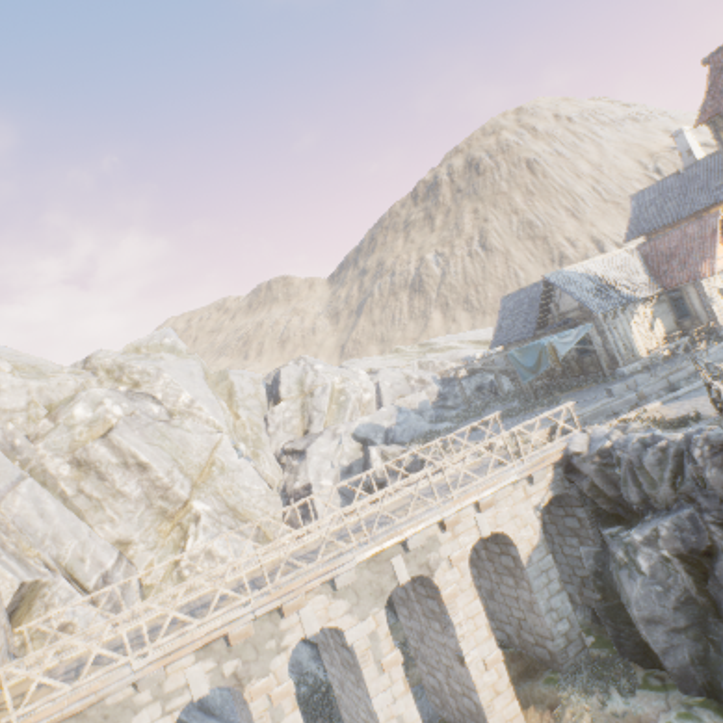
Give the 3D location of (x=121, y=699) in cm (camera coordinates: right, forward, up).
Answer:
(-561, 1448, -783)

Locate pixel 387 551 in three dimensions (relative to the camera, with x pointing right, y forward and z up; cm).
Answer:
(73, 1768, -538)

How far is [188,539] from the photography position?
2995 cm

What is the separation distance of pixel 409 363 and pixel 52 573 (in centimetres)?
3604

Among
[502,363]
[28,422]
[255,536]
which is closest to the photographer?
[28,422]

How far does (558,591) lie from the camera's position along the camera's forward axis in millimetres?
19735

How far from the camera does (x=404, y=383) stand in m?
44.7

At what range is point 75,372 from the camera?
35.7m

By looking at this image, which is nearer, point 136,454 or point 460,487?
point 460,487

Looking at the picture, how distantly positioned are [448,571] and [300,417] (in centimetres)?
2236

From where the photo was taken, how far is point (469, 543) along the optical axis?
1876 cm

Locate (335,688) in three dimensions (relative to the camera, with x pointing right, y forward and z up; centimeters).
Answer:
(-86, 2006, -1040)

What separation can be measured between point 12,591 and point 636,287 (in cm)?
3229

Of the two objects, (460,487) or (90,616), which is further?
(90,616)

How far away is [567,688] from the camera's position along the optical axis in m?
18.1

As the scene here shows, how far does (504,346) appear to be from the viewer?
39.8m

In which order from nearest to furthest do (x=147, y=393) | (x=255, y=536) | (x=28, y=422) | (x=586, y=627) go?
(x=586, y=627) → (x=28, y=422) → (x=255, y=536) → (x=147, y=393)

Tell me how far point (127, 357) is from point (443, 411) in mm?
21066

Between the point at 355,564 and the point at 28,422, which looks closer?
the point at 355,564

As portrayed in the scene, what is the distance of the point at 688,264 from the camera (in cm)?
3221

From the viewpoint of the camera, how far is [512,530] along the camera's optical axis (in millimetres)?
19442

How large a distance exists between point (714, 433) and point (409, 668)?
15806 millimetres

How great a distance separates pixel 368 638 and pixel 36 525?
50.1 ft
